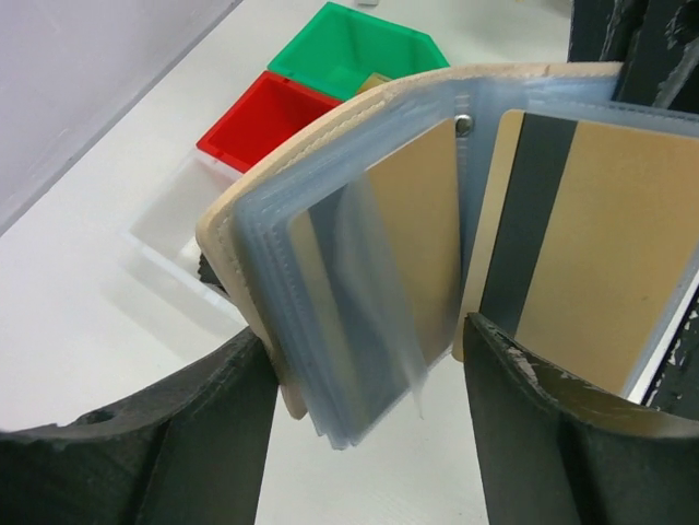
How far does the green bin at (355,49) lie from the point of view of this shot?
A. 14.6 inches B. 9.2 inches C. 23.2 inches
C
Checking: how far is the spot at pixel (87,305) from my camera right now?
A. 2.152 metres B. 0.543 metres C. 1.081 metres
B
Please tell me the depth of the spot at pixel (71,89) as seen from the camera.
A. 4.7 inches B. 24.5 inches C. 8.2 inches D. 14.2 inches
B
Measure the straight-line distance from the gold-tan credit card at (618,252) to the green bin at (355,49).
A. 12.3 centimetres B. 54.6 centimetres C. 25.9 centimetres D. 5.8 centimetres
B
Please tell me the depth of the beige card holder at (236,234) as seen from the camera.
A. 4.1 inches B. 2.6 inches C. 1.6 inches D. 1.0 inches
A
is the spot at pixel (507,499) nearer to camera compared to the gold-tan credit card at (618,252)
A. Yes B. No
A
